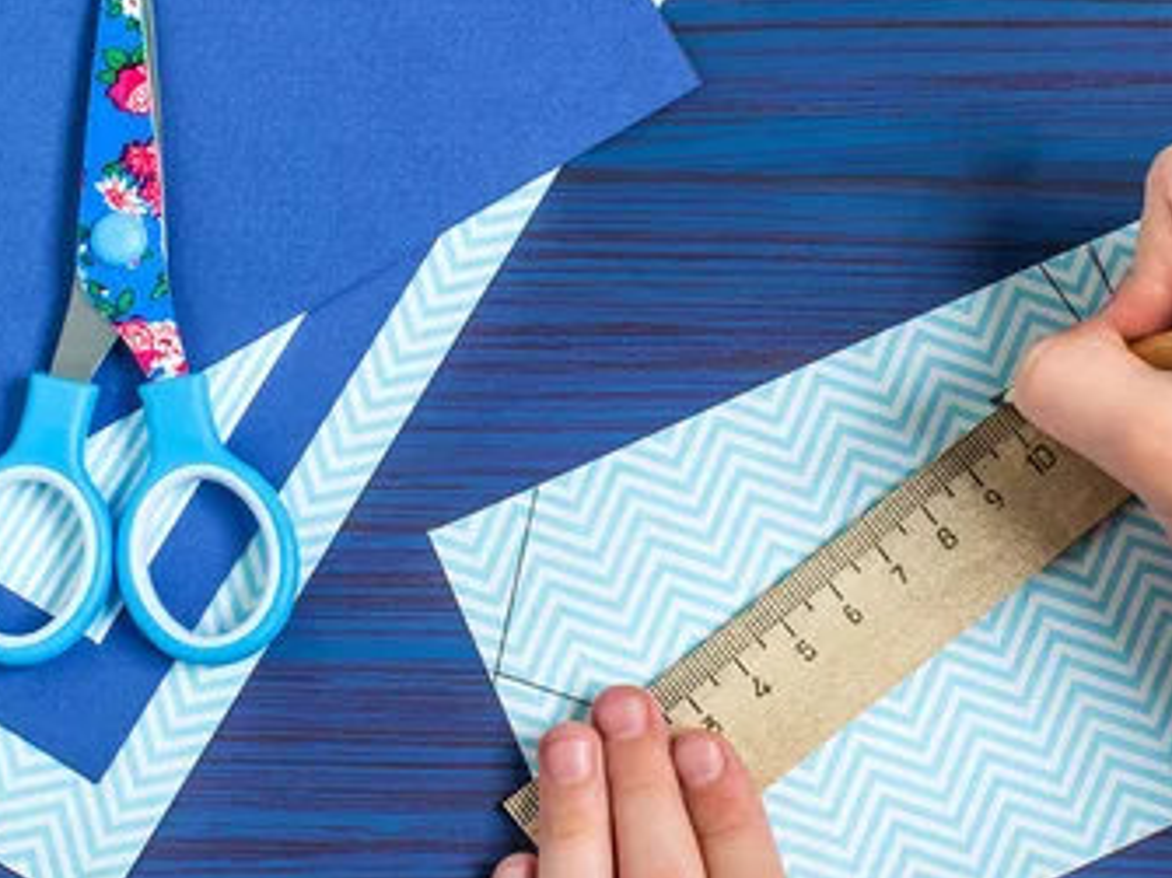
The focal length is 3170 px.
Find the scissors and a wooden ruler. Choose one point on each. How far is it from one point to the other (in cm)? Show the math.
Scissors: at (155, 344), depth ≈ 53.6 cm
Wooden ruler: at (879, 596), depth ≈ 54.0 cm
Difference across the image ≈ 13.0 cm
Depth difference = 54.0 − 53.6 = 0.4 cm
Distance = √(difference across the image² + depth difference²) = √(13.0² + 0.4²) = 13.0 cm
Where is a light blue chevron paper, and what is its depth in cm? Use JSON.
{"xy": [970, 722], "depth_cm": 54.2}
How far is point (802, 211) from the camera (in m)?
0.548
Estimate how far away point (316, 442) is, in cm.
54.8
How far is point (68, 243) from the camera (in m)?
0.546
